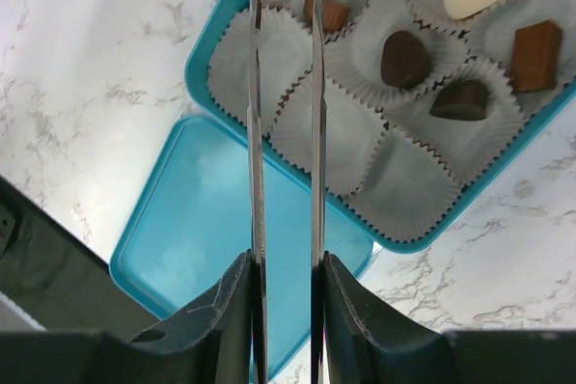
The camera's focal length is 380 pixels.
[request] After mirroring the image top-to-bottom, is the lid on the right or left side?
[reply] Left
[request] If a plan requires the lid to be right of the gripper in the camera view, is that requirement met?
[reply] No
